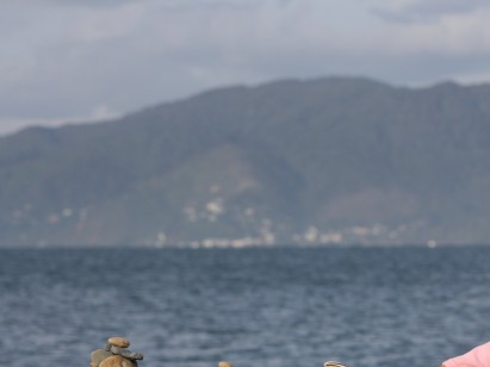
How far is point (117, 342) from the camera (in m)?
8.734
